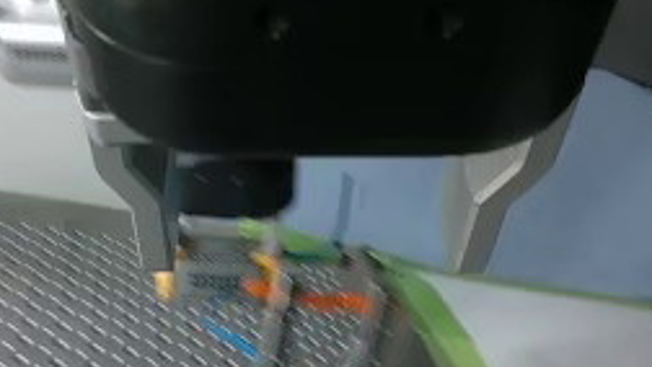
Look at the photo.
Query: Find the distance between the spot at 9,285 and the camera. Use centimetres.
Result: Approximately 48.4 cm.
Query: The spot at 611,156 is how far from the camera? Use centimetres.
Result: Approximately 99.5 cm.
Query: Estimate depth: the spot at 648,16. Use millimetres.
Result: Approximately 1163 mm.
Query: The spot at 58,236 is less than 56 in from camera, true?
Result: Yes.
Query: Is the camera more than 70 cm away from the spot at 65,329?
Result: No.
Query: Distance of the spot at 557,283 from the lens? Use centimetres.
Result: Approximately 78.6 cm.
